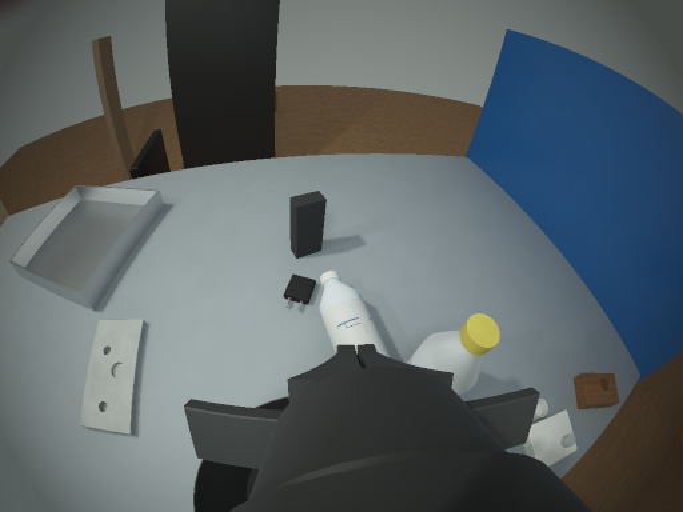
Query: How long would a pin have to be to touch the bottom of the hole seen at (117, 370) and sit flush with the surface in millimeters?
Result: 6 millimeters.
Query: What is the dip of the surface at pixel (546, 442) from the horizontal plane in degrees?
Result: 0°.
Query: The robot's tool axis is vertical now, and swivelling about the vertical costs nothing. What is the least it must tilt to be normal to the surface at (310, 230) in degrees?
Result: 90°.
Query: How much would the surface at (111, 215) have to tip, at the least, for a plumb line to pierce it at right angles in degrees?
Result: 0°.
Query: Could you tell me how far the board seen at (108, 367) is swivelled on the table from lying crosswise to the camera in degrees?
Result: 78°.
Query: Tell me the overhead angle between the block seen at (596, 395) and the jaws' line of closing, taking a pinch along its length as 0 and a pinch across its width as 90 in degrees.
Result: 12°.
